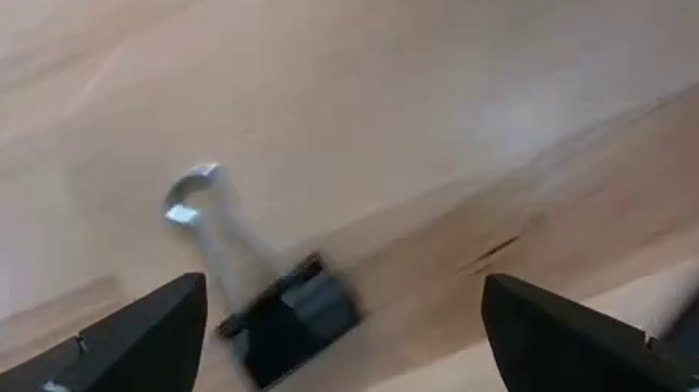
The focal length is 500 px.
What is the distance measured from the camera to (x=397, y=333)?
0.14m

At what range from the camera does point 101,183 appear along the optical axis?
0.12 m

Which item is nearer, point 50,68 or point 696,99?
point 50,68

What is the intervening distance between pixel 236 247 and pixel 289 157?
0.090ft

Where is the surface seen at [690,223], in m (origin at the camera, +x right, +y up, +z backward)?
(0.094, -0.008, -0.145)

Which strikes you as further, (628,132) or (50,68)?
(628,132)

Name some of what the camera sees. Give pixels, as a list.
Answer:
- silver wire handle [219, 245]

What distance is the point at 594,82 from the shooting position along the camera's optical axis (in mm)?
138

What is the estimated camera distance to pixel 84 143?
0.12m

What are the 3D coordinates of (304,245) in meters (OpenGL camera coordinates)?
(-0.012, -0.013, -0.132)

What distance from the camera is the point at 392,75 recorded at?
0.13 metres

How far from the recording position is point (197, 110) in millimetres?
125

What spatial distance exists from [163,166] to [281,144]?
31 mm

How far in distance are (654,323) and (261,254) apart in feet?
0.37

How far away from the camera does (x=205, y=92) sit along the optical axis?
125 millimetres

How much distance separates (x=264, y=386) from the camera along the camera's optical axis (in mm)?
134

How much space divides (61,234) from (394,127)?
9.1cm
